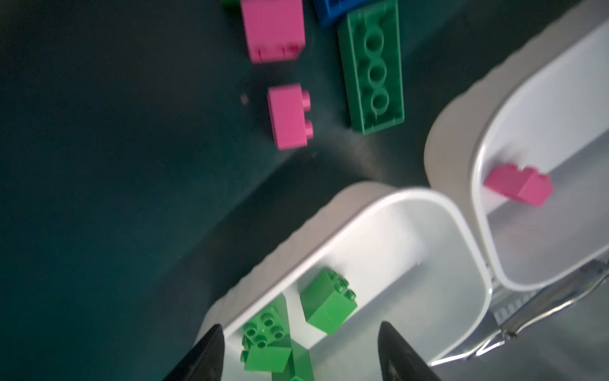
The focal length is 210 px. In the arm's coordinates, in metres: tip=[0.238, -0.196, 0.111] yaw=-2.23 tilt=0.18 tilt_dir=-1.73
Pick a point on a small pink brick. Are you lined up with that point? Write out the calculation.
Small pink brick: pixel (288, 99)
Spot straight below the gripper: (281, 217)
Error right in the picture ≈ 0.004 m
Error up in the picture ≈ 0.088 m
Picture right, in the arm's axes = (cos(yaw), sin(yaw)) = (cos(-2.23), sin(-2.23)) = (-0.612, -0.790)
Picture up, in the arm's axes = (-sin(yaw), cos(yaw)) = (0.790, -0.612)
Move = error right × picture right + error up × picture up = 0.004 × (-0.612, -0.790) + 0.088 × (0.790, -0.612) = (0.067, -0.057) m
Goal = tip + move = (0.238, -0.196) + (0.067, -0.057) = (0.305, -0.253) m
Distance to move = √(0.067² + (-0.057)²) = 0.088 m
Lined up (within 0.02 m)? 0.088 ≥ 0.02, so no
